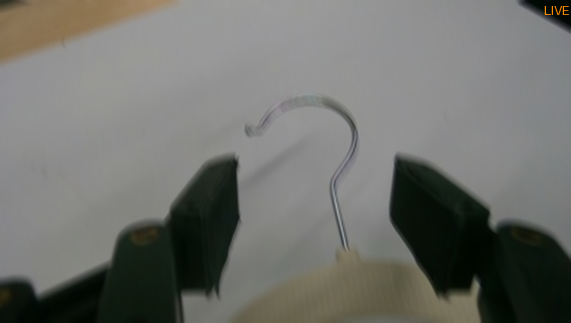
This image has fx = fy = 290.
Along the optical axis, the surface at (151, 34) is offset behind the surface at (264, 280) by 3.1 in.
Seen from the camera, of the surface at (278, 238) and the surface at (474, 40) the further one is the surface at (474, 40).
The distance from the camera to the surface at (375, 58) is 9.5 in.
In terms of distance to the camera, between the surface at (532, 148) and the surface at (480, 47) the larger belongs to the surface at (480, 47).
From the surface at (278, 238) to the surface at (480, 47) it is 10.1 in.
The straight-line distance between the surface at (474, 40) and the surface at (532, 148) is 4.6 in.
